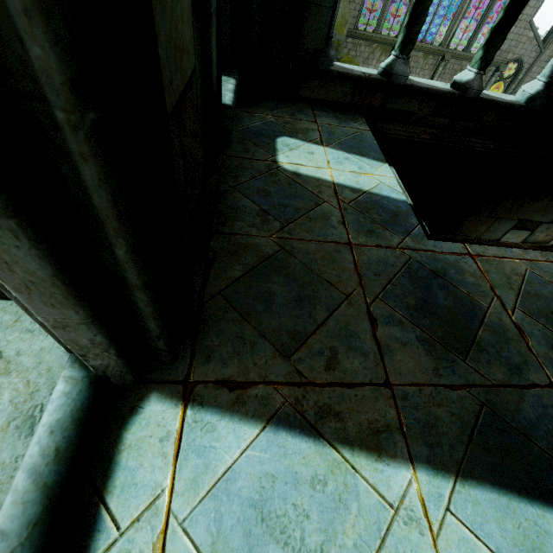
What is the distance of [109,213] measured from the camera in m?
0.57

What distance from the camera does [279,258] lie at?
1.72 metres

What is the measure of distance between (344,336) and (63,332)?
3.87ft

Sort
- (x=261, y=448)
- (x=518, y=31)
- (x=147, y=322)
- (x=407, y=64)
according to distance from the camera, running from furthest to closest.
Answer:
(x=518, y=31) → (x=407, y=64) → (x=261, y=448) → (x=147, y=322)

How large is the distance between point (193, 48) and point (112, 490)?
6.05 feet

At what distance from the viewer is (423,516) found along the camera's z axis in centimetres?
103

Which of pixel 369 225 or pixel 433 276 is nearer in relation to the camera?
pixel 433 276

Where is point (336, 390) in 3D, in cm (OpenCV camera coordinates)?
(28, 52, 127)

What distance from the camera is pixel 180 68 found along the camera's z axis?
1070 millimetres

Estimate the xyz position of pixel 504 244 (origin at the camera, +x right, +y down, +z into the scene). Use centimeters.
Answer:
(188, -27, 229)

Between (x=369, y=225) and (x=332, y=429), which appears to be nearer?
(x=332, y=429)

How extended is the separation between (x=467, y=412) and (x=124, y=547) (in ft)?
4.80

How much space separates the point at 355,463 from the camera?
3.62 ft

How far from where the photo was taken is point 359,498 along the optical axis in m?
1.04

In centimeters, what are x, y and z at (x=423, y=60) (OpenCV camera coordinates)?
(1361, -2000, 2555)

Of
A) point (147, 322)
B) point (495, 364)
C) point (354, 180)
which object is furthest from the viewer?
point (354, 180)

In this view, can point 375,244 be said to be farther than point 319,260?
Yes

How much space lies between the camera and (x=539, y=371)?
1.51 m

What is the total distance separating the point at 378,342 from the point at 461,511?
2.32 ft

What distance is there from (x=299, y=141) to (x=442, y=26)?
136 ft

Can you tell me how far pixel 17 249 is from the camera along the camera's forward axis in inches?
20.4

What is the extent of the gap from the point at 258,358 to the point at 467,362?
111 centimetres

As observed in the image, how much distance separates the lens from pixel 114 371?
40.4 inches
